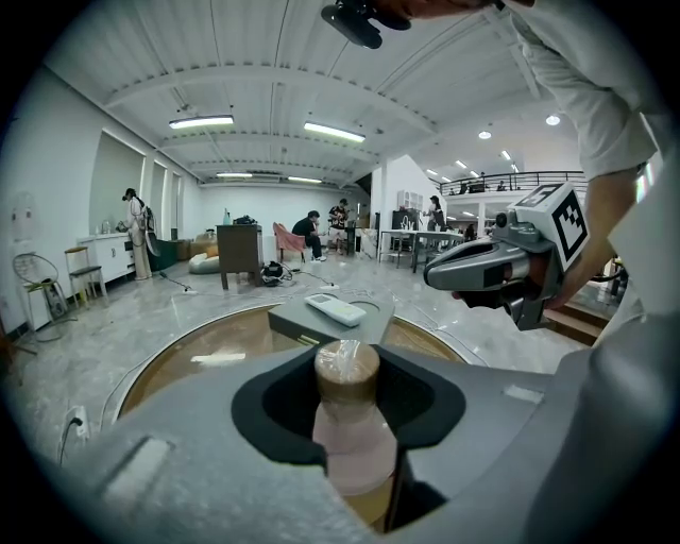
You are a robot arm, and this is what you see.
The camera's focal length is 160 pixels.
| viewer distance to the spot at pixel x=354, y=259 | 4.08m |
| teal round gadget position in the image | not found |
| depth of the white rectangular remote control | 0.30m |
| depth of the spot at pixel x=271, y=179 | 4.98m |
